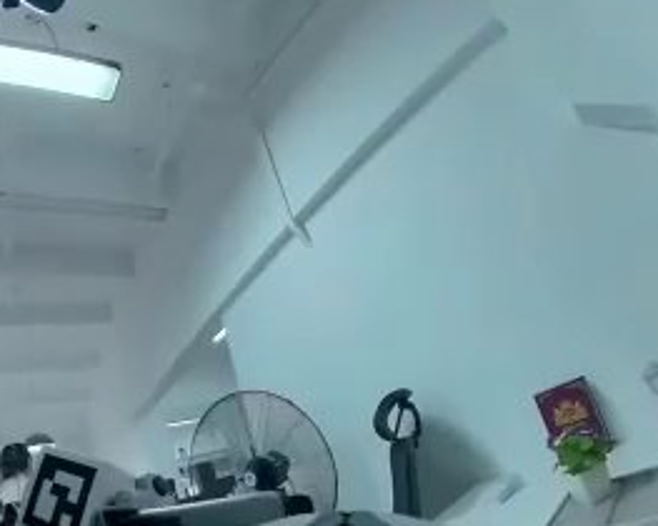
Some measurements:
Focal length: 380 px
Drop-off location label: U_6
What's the camera's distance to the surface at [579, 206] in feet?
3 ft
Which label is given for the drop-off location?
The drop-off location is labelled U_6.
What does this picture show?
A tilted view of a pale room with a round fan, a dark red book or box, a small potted plant and a black-and-white square marker along the bottom, and a lit ceiling lamp at the upper left.
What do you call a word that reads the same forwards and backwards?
A word that reads the same in both directions is called a palindrome.
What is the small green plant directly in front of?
A dark red book or box
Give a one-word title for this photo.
Workshop
Depth reading at the surface at [71, 189] in feet?
9 ft
